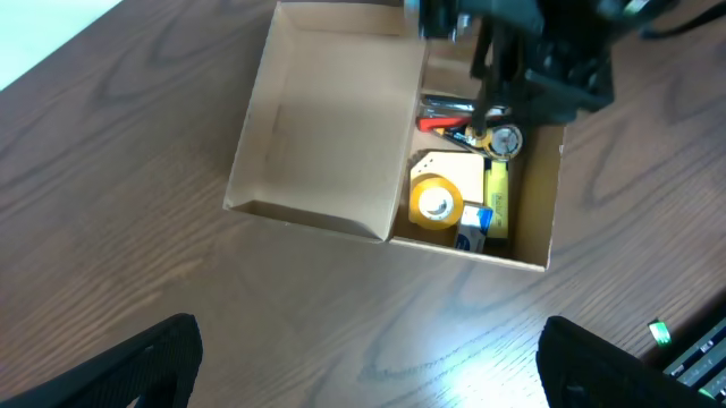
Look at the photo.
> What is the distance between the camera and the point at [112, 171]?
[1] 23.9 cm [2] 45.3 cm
[2] 45.3 cm
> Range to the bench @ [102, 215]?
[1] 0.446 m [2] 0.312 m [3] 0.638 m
[1] 0.446 m
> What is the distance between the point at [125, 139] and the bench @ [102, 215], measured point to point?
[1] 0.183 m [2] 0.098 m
[2] 0.098 m
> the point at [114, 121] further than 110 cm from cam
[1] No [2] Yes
[1] No
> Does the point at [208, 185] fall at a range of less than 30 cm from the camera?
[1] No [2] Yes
[1] No
